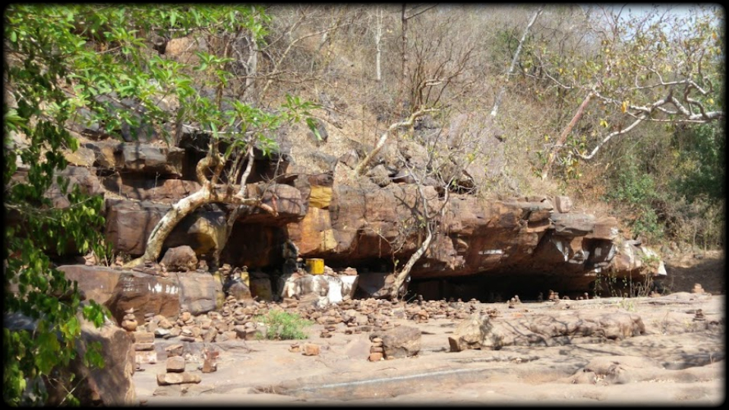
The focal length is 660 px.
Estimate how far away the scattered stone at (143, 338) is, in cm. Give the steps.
Opposite edges: (133, 337), (155, 337)
True span: about 26.0 cm
Apparent span = 155 - 133 = 22 px
Depth = focal length * true span / apparent span = 660 * 26.0 / 22 = 780.0 cm
